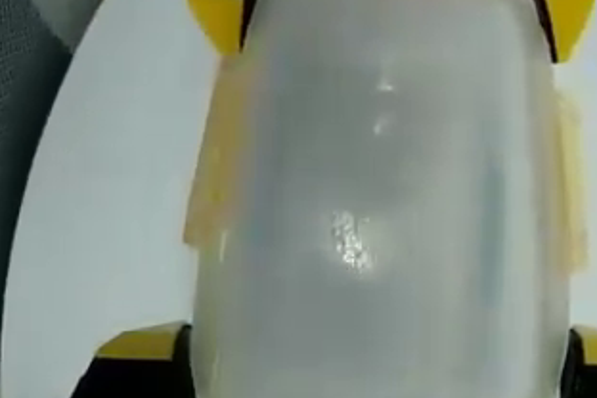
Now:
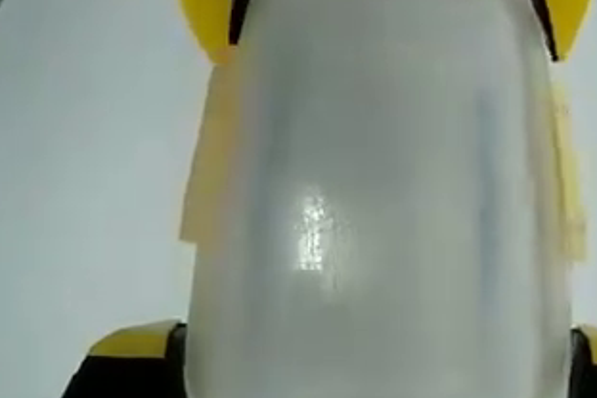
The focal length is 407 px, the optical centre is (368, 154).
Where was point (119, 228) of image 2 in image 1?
hidden
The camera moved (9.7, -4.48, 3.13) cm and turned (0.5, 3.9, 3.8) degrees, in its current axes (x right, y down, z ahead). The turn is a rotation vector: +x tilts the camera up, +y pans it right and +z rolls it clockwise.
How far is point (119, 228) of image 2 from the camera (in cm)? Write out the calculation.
Match in image 1: hidden, so can't triangulate
Depth ≈ 16.4 cm
